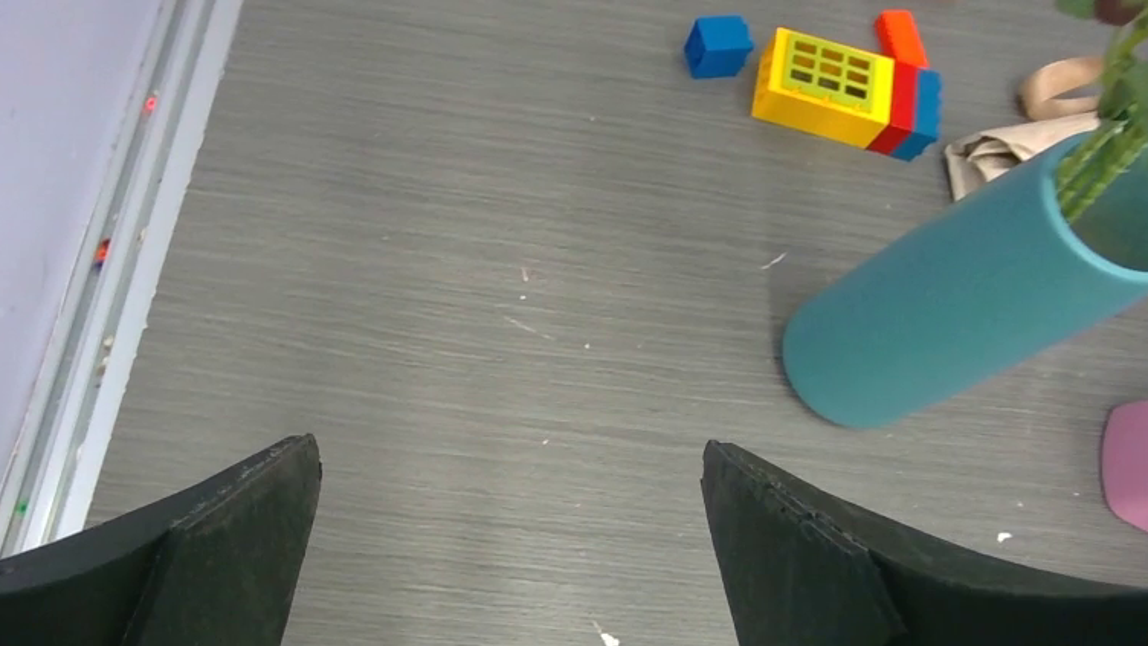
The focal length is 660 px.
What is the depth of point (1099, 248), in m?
0.264
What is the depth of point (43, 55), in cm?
40.6
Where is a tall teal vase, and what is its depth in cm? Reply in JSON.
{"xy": [989, 283], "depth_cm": 29.2}
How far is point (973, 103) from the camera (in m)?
0.551
